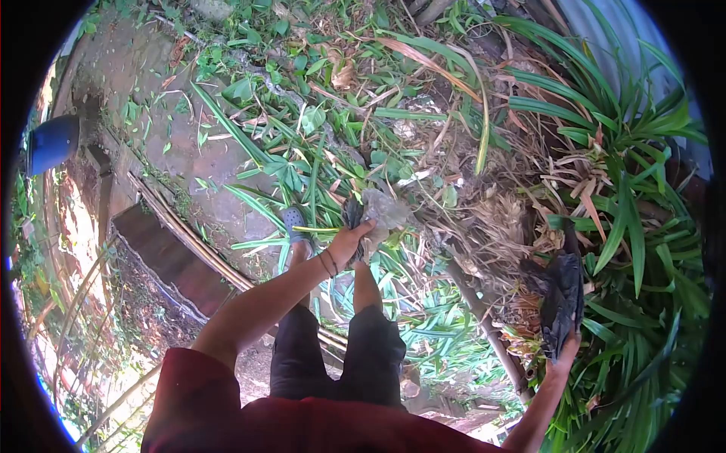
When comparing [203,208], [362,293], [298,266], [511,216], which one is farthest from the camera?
[203,208]

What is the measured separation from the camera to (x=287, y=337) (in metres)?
0.64

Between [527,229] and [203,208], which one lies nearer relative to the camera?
[527,229]

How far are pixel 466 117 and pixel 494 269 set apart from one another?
57.7 centimetres

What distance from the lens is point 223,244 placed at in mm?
1166

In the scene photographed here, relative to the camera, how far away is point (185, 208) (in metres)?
1.05

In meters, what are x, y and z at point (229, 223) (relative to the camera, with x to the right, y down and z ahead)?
(-0.746, -0.052, 1.108)

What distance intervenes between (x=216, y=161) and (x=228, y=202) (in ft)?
0.74

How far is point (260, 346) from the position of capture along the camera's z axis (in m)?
1.39

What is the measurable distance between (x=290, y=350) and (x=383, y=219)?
1.556ft

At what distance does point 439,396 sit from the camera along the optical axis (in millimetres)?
1933

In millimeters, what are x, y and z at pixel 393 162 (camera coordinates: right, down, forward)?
(91, -241, 762)

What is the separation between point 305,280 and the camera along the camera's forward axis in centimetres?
39.6

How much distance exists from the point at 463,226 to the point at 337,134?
614mm

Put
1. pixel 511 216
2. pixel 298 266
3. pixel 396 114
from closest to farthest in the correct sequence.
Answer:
pixel 298 266, pixel 511 216, pixel 396 114

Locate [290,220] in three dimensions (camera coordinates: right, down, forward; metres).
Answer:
(-0.350, -0.060, 1.033)

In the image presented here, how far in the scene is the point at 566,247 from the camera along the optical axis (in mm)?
415

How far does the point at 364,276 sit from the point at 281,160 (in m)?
0.61

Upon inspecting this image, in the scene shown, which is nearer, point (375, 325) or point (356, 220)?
point (356, 220)

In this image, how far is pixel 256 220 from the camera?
1.11 m

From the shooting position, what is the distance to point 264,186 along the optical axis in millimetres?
1017

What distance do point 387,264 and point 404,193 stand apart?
1.373 feet

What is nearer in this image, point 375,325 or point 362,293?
point 375,325
